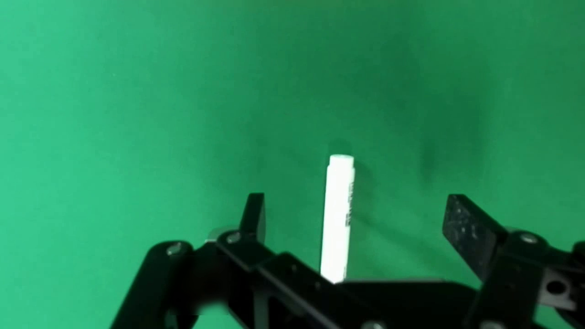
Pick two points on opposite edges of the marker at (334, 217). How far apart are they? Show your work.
Actual span: about 1.5 cm
Edge pixels: (323, 217), (349, 219)
Span in pixels = sqrt((349 - 323)^2 + (219 - 217)^2) = 26 px
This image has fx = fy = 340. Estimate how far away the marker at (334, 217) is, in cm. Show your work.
Depth = focal length * actual span / span in pixels = 340 * 1.5 / 26 = 19.6 cm
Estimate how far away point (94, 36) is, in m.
0.18
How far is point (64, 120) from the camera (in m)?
0.19
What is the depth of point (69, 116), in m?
0.19
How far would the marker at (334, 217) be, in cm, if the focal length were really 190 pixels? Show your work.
Depth = focal length * actual span / span in pixels = 190 * 1.5 / 26 = 11.0 cm
